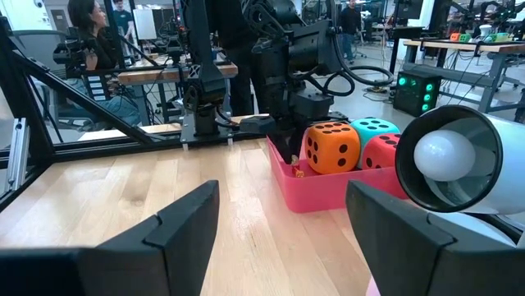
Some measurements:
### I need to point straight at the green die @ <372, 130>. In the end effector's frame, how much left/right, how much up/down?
0.189 m to the right, 0.087 m down

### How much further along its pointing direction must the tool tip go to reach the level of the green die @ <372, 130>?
0.361 m

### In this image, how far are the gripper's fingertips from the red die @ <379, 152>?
0.365 m

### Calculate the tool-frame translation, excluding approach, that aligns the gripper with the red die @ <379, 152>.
0.178 m to the right, 0.105 m down

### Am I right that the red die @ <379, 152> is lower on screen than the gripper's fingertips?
no

